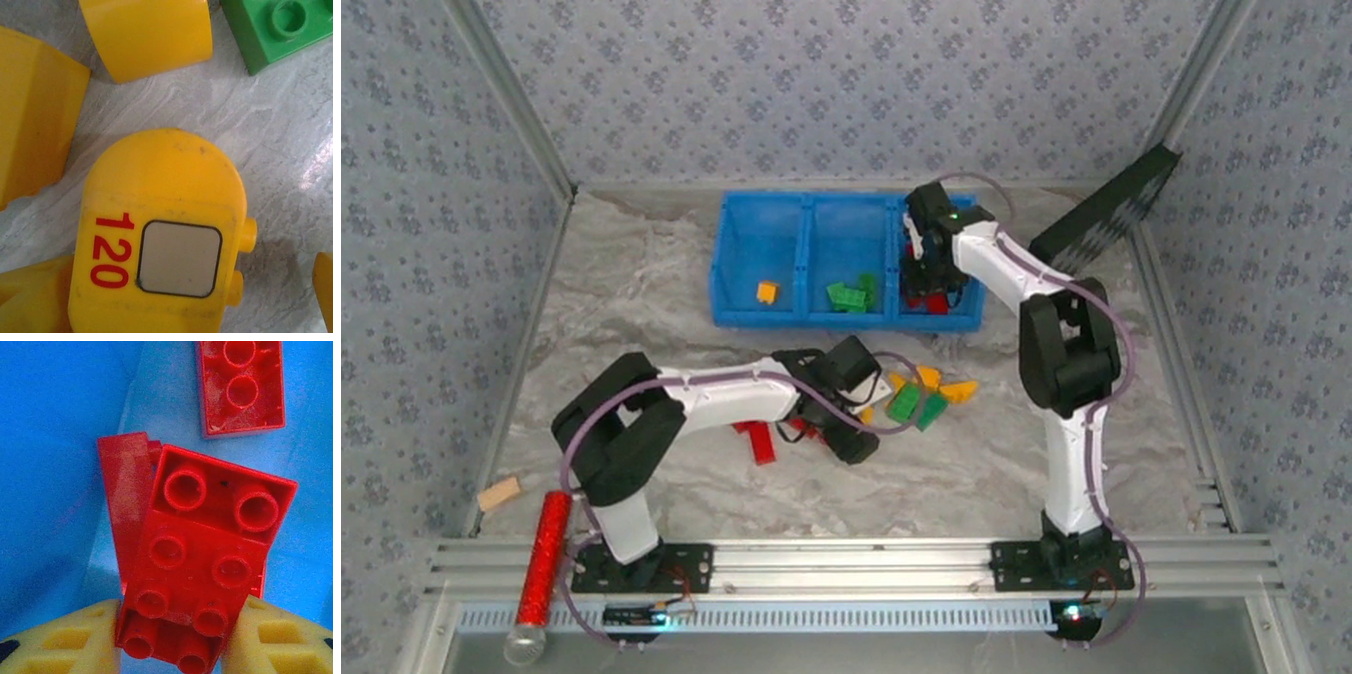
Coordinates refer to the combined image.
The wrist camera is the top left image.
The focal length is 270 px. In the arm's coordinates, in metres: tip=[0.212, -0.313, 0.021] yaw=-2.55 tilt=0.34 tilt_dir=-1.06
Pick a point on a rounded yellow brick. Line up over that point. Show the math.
Rounded yellow brick: pixel (161, 187)
Where the gripper would land: (199, 269)
Gap right in the picture ~ -0.009 m
Gap up in the picture ~ 0.033 m
Picture right, in the arm's axes = (cos(yaw), sin(yaw)) = (cos(-2.55), sin(-2.55)) = (-0.830, -0.558)
Picture up, in the arm's axes = (-sin(yaw), cos(yaw)) = (0.558, -0.830)
Move = gap right * picture right + gap up * picture up = -0.009 * (-0.830, -0.558) + 0.033 * (0.558, -0.830) = (0.026, -0.022) m
Goal = tip + move = (0.212, -0.313) + (0.026, -0.022) = (0.238, -0.335) m
Length of the move = sqrt(0.026**2 + (-0.022)**2) = 0.034 m
Lined up before the move (within 0.02 m)? 0.034 >= 0.02, so no
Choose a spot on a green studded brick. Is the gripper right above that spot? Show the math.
Green studded brick: pixel (293, 28)
Where the gripper would land: (199, 269)
Gap right in the picture ~ 0.024 m
Gap up in the picture ~ 0.072 m
Picture right, in the arm's axes = (cos(yaw), sin(yaw)) = (cos(-2.55), sin(-2.55)) = (-0.830, -0.558)
Picture up, in the arm's axes = (-sin(yaw), cos(yaw)) = (0.558, -0.830)
Move = gap right * picture right + gap up * picture up = 0.024 * (-0.830, -0.558) + 0.072 * (0.558, -0.830) = (0.020, -0.073) m
Goal = tip + move = (0.212, -0.313) + (0.020, -0.073) = (0.232, -0.386) m
Length of the move = sqrt(0.020**2 + (-0.073)**2) = 0.076 m
Lined up (within 0.02 m)? 0.076 >= 0.02, so no
